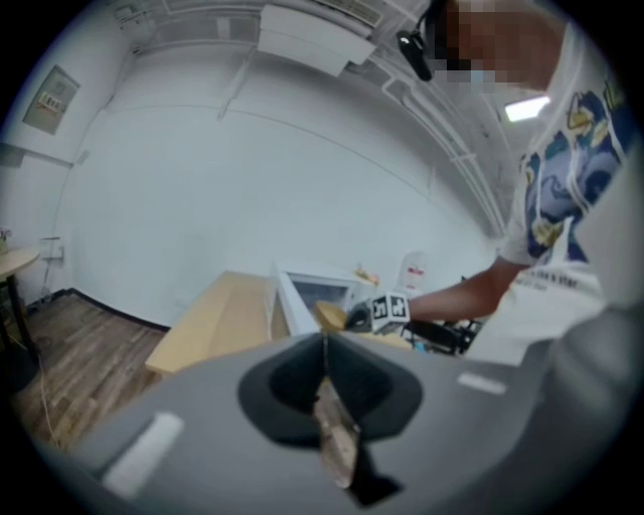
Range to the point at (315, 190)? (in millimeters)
Around 1302 millimeters.

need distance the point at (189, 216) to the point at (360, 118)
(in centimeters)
Around 198.5 centimeters.

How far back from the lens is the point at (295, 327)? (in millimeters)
Around 217 millimeters.

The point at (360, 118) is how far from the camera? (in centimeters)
Around 135.0 centimeters.

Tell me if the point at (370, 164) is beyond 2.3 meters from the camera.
No.

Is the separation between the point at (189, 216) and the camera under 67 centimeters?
No.

